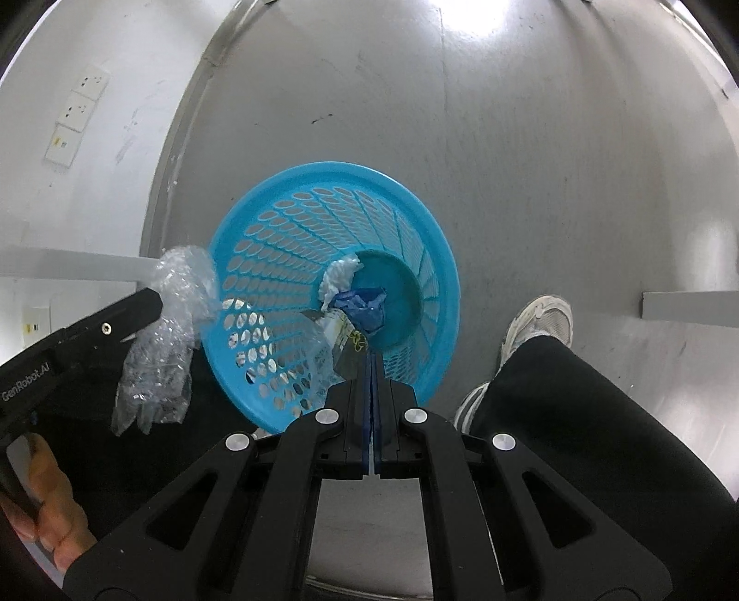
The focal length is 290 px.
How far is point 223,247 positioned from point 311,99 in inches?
18.29

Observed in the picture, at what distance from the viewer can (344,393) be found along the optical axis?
93mm

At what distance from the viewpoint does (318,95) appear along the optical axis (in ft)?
1.727

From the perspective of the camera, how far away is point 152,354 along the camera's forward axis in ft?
0.368

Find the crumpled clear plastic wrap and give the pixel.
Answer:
[175,323]

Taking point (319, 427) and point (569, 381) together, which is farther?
point (569, 381)

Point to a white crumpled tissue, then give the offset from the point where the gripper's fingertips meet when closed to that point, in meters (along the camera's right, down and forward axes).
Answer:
(339, 275), offset (-0.048, -0.067, 0.351)

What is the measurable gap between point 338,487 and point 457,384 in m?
0.335

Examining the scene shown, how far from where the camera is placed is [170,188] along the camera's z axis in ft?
2.026

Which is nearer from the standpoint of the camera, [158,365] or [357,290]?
[158,365]

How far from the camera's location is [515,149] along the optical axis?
1.405 feet

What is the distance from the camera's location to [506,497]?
1.77 inches

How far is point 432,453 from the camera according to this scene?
0.061 metres

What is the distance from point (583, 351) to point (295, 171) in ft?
1.737

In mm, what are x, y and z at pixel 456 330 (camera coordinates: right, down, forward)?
(71, 30, 217)

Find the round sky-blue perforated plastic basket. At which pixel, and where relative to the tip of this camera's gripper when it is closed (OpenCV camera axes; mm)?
(286,222), offset (-98, -122, 196)

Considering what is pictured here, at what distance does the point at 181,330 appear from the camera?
0.128 meters

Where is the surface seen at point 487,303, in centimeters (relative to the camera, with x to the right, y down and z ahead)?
(20.0, 1.8, 44.3)

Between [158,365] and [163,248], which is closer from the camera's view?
[158,365]

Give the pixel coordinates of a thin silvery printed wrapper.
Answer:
(344, 337)

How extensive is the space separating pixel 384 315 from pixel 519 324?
0.734 ft

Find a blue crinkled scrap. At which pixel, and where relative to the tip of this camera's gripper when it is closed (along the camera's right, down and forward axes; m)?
(365,307), offset (-0.004, -0.014, 0.308)
